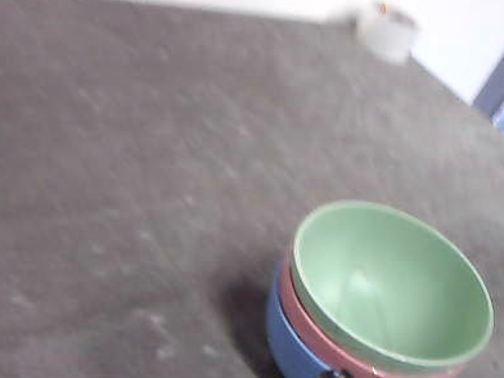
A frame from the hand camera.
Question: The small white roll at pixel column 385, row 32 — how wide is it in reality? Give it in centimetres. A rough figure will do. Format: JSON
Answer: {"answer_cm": 12}

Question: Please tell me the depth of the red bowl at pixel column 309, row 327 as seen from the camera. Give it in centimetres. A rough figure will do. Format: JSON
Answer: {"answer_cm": 36}

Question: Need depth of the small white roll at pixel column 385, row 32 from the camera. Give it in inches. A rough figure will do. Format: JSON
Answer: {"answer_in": 41}

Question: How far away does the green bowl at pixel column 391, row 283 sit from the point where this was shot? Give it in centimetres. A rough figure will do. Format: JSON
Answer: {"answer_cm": 49}

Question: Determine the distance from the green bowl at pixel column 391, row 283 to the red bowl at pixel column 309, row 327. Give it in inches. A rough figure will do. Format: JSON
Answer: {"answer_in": 6}

